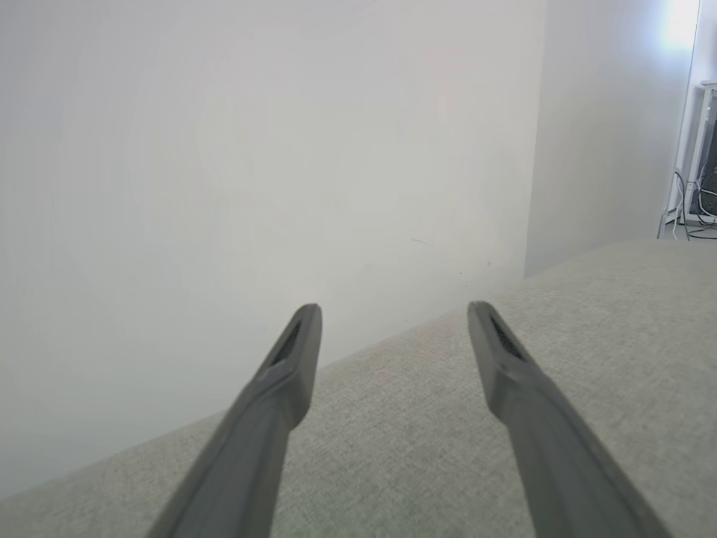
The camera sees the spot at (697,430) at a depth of five inches.
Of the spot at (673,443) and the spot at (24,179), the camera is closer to the spot at (673,443).
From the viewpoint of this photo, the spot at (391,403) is eight inches away.
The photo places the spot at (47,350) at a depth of eleven inches.
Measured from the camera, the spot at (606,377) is seven inches away.
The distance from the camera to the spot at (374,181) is fifteen inches.
